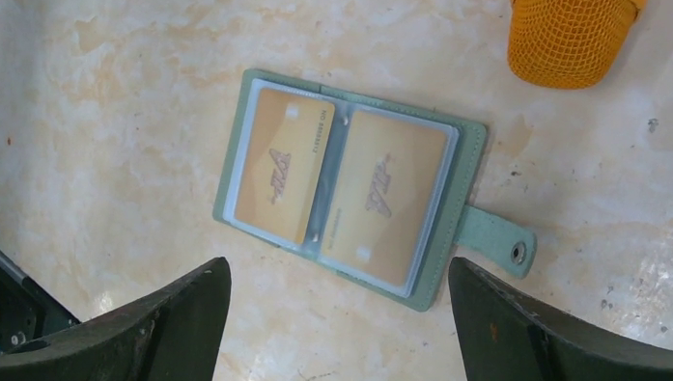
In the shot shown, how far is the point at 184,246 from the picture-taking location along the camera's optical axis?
315 mm

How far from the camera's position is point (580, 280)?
0.192 metres

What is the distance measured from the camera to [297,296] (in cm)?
26.8

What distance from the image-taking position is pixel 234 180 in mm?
275

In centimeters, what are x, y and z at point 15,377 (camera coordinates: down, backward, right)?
(2.3, -5.2, -4.0)

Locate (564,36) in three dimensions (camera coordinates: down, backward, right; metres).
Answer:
(-0.059, -0.158, 0.088)

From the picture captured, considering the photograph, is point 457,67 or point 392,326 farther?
point 392,326

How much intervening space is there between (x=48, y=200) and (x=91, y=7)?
0.179 m

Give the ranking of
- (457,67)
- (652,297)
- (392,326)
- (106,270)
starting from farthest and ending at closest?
(106,270) > (392,326) > (457,67) > (652,297)

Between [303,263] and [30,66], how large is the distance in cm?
34.2

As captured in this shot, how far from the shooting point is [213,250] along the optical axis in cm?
30.1

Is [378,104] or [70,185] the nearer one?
[378,104]

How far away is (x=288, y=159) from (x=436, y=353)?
5.55 inches

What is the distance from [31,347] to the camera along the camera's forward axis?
7.4 centimetres

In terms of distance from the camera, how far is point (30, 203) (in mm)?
413

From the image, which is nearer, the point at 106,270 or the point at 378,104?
the point at 378,104

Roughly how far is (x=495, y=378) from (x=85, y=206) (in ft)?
1.239

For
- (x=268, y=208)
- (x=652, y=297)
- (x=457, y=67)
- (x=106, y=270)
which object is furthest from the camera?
(x=106, y=270)

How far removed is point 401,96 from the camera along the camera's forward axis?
9.14 inches

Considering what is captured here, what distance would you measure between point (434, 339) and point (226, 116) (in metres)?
0.197

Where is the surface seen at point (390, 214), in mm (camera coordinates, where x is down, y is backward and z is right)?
(13, -225, 29)

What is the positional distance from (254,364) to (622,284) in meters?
0.229

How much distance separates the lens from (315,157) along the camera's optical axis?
24.6 cm
